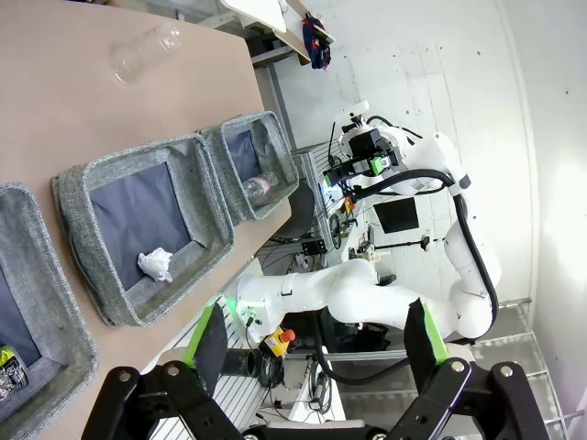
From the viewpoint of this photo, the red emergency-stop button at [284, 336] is 1.05 m away.
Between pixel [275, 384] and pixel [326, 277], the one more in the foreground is pixel [326, 277].
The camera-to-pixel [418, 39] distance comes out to 2.85 m.
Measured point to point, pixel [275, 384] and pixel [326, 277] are 0.46 m apart.
